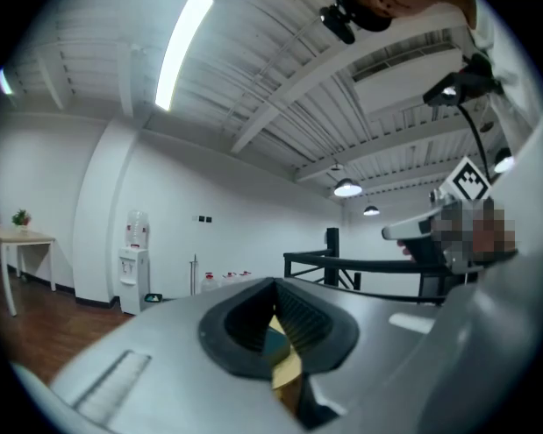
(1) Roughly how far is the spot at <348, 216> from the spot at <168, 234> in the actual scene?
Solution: 6.36 metres
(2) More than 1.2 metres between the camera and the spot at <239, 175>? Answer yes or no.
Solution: yes
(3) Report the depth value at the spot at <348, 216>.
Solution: 5.54 metres
